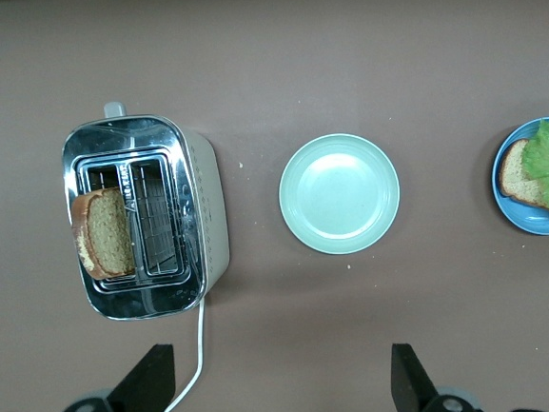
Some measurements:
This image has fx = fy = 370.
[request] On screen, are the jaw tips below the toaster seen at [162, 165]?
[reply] yes
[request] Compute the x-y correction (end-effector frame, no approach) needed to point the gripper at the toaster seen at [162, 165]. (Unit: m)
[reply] 0.162 m left, 0.094 m up
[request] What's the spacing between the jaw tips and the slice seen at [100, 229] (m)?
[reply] 0.341 m
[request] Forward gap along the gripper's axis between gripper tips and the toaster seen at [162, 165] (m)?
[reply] 0.280 m
